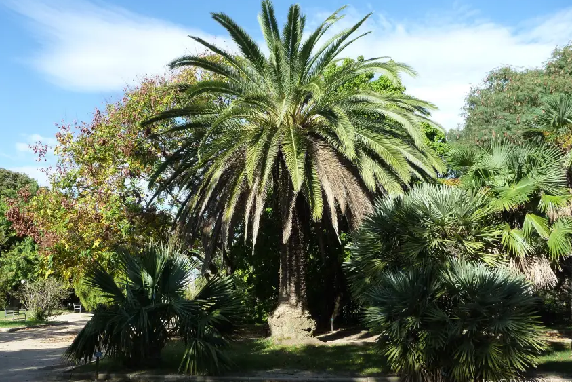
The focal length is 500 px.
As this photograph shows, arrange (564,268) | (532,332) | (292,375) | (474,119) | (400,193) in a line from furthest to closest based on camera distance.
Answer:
(474,119), (564,268), (400,193), (292,375), (532,332)

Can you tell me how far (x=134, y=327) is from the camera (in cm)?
1102

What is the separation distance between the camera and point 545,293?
20.7 metres

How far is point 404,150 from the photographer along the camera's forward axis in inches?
556

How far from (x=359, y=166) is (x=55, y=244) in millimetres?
12924

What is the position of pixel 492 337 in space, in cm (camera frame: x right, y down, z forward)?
(380, 269, 930)

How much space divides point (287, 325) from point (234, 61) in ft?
27.1

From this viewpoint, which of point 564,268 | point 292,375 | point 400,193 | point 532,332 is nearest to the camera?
point 532,332

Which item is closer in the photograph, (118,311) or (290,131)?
(118,311)

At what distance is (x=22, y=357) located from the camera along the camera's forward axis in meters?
14.6

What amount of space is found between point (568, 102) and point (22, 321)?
28.3 metres

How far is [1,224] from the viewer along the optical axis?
42.6m

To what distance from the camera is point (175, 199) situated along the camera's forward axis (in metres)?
20.7

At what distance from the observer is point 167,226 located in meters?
21.1

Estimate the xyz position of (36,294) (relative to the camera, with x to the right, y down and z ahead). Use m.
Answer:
(-13.87, 5.73, 27.95)

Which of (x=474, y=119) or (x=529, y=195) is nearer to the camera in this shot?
(x=529, y=195)

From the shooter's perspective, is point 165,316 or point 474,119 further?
point 474,119

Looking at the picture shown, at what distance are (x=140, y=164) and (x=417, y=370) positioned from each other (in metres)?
14.3

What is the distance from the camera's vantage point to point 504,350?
9070 mm

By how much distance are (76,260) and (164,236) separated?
360cm

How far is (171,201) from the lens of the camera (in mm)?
21693

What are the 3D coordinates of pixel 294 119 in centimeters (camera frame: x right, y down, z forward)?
(25, -210, 1490)

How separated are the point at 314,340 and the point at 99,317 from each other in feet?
23.1
